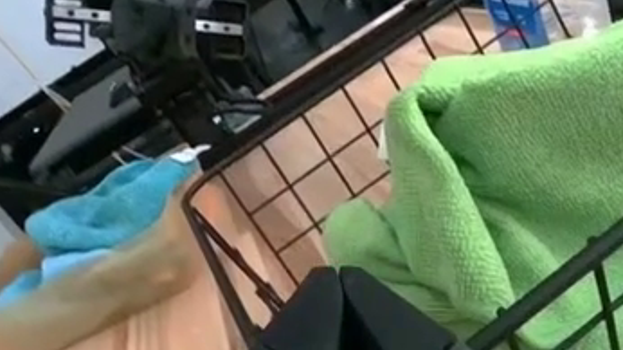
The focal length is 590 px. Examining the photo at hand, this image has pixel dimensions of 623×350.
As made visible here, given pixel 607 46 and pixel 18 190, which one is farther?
pixel 18 190

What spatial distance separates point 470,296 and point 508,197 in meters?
0.04

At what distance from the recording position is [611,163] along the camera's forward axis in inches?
7.79

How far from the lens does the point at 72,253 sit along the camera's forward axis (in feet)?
1.75

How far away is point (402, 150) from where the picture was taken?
21.0 centimetres

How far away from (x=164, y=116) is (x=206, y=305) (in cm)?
30.6

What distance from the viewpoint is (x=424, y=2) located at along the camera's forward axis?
2.606 feet

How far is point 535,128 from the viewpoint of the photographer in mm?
198

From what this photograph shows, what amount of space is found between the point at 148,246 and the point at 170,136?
0.27 metres

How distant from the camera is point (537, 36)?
44.1cm

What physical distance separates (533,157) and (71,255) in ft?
1.46

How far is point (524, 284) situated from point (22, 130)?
3.38 metres

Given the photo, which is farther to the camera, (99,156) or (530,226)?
(99,156)

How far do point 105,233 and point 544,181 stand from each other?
1.373 feet

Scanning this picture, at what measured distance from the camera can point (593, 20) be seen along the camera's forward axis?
42.6cm

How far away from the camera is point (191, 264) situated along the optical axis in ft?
1.65

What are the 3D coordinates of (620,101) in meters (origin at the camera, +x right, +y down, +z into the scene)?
(0.100, -0.024, 0.195)

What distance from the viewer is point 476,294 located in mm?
175

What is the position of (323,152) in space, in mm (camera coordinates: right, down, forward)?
(11, -22, 600)

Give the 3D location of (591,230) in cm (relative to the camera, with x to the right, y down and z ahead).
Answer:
(9.5, 1.9, 20.2)

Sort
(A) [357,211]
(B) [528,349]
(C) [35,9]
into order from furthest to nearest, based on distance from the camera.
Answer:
(C) [35,9] > (A) [357,211] > (B) [528,349]

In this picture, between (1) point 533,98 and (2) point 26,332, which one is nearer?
(1) point 533,98

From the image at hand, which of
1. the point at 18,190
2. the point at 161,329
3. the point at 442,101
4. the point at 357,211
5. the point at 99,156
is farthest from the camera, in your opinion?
the point at 99,156
